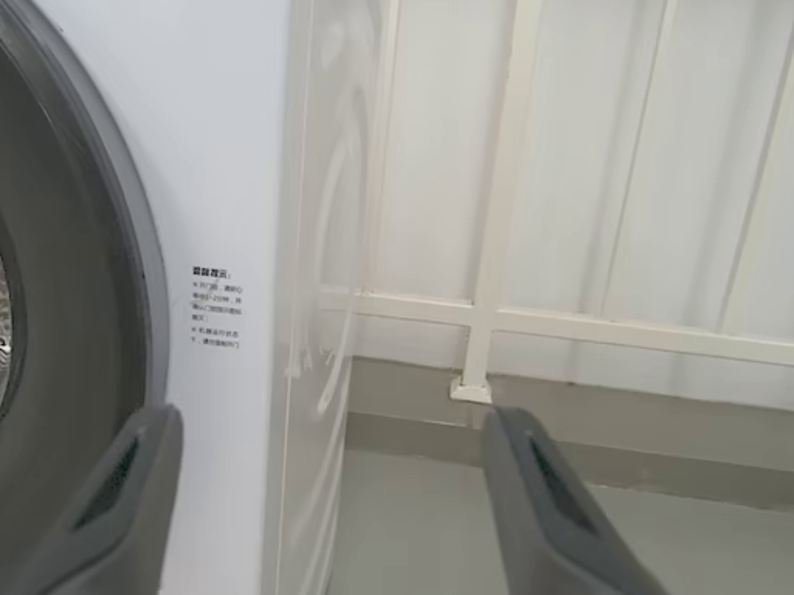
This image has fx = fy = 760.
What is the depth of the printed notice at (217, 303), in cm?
43.8
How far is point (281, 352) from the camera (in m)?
0.46
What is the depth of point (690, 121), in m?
1.28
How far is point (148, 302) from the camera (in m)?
0.41
